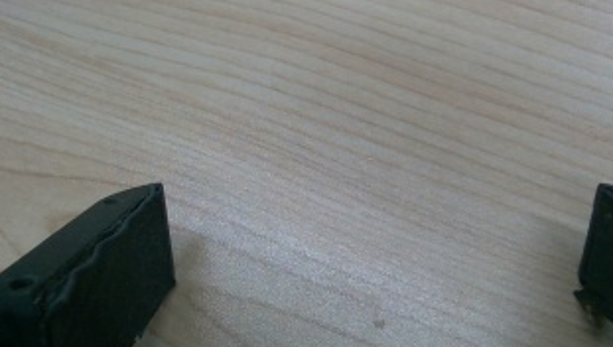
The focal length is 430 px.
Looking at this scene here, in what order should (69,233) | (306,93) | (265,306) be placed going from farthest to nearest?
(306,93) → (265,306) → (69,233)

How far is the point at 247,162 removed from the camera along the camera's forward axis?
11.1cm

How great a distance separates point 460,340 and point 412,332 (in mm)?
10

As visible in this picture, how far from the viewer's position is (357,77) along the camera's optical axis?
12.0 centimetres

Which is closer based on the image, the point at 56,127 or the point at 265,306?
the point at 265,306

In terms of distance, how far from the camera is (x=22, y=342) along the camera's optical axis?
0.176ft

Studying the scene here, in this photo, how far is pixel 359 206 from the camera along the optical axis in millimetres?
103

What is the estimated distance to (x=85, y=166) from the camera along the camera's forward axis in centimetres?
11.3

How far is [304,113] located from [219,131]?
0.075 feet

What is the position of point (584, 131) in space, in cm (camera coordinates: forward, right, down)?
(10.8, 7.4, -1.1)

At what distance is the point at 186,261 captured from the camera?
100 mm

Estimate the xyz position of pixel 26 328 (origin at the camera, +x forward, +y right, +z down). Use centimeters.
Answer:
(5.3, -3.3, 1.8)

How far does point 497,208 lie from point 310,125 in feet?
0.169

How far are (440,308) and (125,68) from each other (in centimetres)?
10.7

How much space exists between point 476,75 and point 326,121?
4.5 centimetres

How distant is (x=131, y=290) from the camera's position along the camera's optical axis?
7.4 cm

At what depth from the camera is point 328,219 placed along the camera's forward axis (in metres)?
0.102

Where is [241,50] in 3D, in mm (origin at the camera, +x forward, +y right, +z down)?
(127, -19, -36)

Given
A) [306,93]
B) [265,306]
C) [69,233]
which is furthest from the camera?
[306,93]

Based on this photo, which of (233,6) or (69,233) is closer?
(69,233)

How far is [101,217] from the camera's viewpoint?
7.1 cm

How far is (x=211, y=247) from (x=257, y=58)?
5.7cm

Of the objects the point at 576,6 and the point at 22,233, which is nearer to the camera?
the point at 22,233
